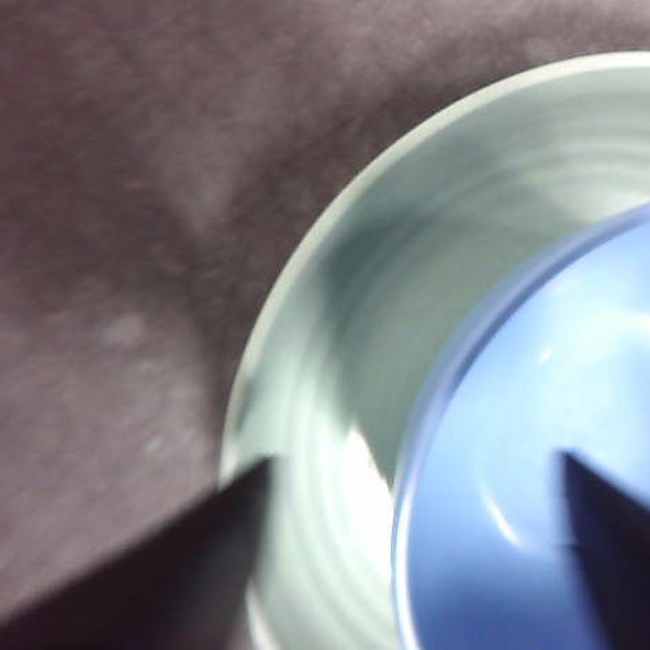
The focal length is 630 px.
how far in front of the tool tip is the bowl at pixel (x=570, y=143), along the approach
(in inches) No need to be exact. 2
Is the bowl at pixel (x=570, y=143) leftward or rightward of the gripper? right
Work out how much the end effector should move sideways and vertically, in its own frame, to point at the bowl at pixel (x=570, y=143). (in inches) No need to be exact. right by 1, then up by 2
